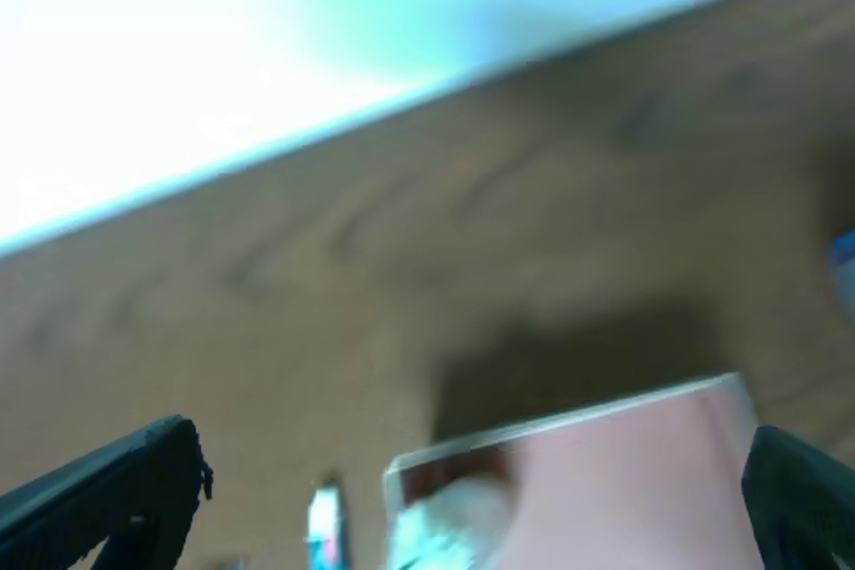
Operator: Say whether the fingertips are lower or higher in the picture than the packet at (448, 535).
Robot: higher
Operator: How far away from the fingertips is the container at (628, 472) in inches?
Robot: approximately 12.7 inches
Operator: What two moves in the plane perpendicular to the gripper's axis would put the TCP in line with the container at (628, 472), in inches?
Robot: right by 4.3 inches and down by 8.5 inches
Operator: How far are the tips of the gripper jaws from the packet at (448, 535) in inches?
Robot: approximately 6.7 inches
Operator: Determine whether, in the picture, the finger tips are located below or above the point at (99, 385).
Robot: below
